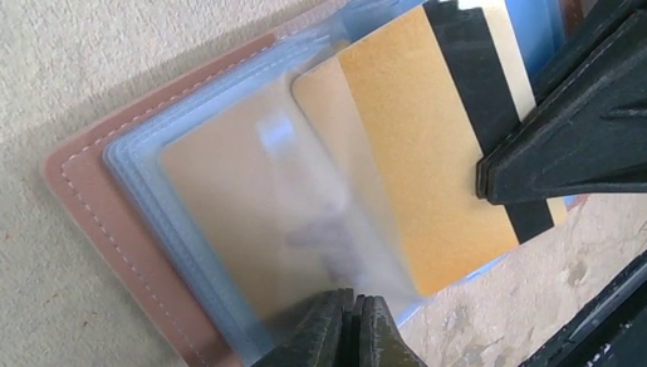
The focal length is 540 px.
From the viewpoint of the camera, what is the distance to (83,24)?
11.5 centimetres

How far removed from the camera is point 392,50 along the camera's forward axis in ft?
0.427

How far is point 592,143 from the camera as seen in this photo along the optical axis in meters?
0.139

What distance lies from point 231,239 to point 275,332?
0.030 metres

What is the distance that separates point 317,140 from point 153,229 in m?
0.043

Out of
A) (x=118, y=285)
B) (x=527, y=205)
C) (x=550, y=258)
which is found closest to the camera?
(x=118, y=285)

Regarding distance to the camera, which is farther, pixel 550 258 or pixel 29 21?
pixel 550 258

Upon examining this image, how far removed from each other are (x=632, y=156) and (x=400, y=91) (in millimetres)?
69

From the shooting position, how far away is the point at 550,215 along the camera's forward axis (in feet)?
0.521

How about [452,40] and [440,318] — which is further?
[440,318]

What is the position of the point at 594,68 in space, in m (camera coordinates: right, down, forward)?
(0.068, -0.029, 0.130)

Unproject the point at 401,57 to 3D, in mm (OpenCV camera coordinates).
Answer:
(19, -30, 131)

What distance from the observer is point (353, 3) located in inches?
5.55

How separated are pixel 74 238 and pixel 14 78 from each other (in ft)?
0.115

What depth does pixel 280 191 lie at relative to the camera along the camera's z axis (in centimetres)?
13.3

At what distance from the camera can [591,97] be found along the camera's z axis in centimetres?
13.1

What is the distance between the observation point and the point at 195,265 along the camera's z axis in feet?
0.431

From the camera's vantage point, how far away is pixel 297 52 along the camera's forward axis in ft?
0.424

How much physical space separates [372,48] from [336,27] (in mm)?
13

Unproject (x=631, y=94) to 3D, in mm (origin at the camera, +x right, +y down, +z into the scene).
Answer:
(79, -23, 131)

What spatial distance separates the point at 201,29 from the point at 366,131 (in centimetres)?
4.5

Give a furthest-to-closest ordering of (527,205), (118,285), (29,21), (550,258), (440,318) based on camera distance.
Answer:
(550,258)
(440,318)
(527,205)
(118,285)
(29,21)

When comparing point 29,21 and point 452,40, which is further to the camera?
point 452,40
